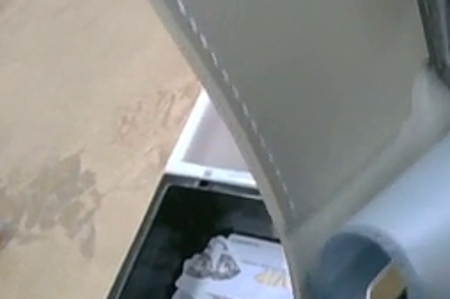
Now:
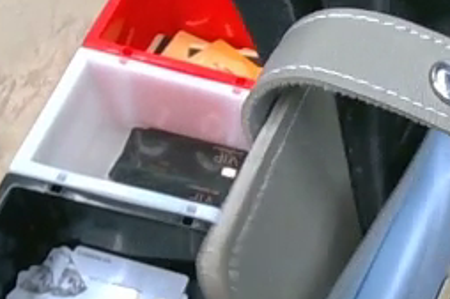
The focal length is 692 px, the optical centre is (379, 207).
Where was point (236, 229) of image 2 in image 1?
moved
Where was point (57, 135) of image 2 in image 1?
[205, 137]
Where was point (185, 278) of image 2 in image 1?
hidden
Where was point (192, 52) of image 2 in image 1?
hidden
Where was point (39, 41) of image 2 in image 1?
hidden
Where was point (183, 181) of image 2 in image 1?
hidden
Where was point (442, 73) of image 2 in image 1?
moved
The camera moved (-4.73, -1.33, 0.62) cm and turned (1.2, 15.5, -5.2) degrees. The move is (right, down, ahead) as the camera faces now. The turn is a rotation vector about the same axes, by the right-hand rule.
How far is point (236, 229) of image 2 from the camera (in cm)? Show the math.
In image 1: it moved, so can't triangulate
Depth ≈ 10.6 cm
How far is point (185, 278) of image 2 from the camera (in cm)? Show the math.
In image 1: hidden, so can't triangulate
Depth ≈ 49.9 cm
